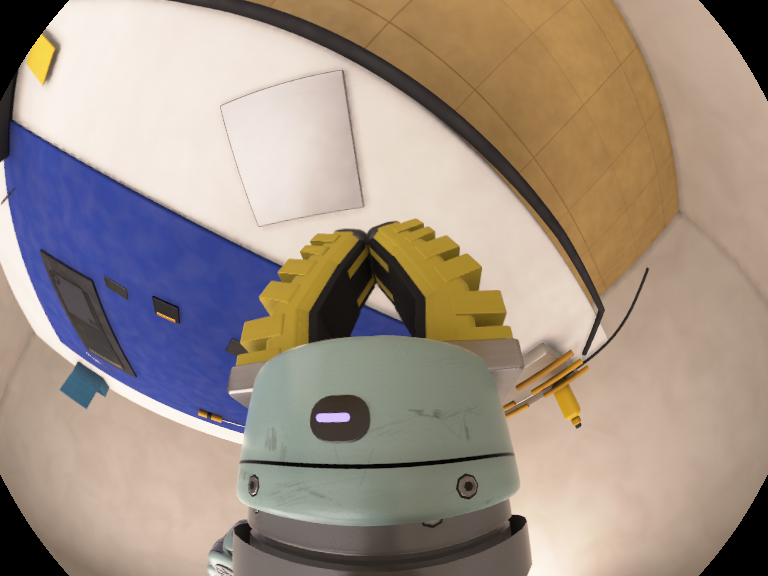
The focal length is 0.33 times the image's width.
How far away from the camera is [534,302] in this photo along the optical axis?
384mm

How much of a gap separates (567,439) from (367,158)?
2.168 m

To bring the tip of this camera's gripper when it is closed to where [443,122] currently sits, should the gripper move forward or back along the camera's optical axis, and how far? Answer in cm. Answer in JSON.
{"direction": "forward", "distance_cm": 8.5}

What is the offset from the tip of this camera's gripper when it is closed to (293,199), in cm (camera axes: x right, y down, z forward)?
(-8.6, -7.9, 12.1)

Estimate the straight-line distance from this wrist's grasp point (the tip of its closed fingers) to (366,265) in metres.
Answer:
0.005

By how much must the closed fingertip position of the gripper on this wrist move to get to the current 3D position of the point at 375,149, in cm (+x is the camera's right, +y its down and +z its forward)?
(-0.2, -11.9, 9.9)

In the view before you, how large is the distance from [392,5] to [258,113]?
0.860 meters

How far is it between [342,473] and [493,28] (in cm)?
116.3

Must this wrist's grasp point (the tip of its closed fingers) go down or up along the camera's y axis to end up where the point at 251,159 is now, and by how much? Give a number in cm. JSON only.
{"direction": "up", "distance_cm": 11.3}

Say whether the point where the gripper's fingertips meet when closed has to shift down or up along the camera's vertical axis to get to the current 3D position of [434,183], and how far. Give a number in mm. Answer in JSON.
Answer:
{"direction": "up", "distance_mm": 96}

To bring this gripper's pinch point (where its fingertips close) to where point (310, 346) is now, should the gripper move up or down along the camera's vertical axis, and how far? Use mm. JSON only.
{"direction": "down", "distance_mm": 22}

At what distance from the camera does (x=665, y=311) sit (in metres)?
1.036

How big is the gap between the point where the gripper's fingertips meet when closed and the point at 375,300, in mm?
233

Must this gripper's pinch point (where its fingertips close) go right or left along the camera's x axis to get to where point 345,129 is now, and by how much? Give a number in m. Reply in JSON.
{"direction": "left", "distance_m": 0.029}

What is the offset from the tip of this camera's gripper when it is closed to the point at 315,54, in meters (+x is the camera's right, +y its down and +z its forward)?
(-0.053, -0.188, 0.032)

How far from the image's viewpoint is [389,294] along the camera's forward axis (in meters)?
0.115

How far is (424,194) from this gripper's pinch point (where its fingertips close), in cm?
16.7

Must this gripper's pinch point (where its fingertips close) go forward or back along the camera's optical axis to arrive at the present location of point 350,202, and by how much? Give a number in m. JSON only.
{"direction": "forward", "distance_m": 0.130}

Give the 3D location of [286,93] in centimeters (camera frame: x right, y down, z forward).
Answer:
(-8.5, -16.9, 16.8)

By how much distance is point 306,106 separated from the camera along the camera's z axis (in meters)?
0.179
